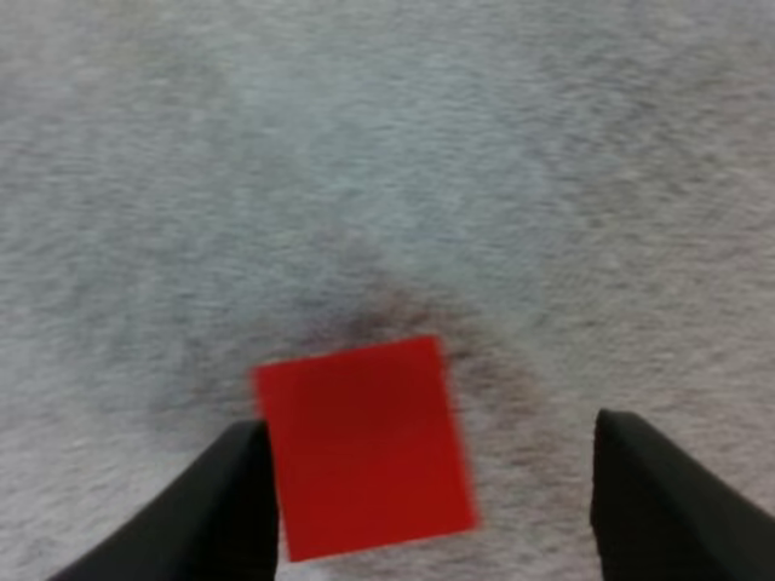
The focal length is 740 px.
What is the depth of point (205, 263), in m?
0.169
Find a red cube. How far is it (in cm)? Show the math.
Location: (365, 449)
Endpoints: (346, 350), (383, 546)
Size in pixels = sqrt((383 - 346)^2 + (546 - 350)^2) = 199 px
Physical size: about 3.5 cm
Distance = focal length * physical size / size in pixels = 740 * 3.5 / 199 = 13.0 cm
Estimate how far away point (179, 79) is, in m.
0.169
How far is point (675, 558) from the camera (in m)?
0.088
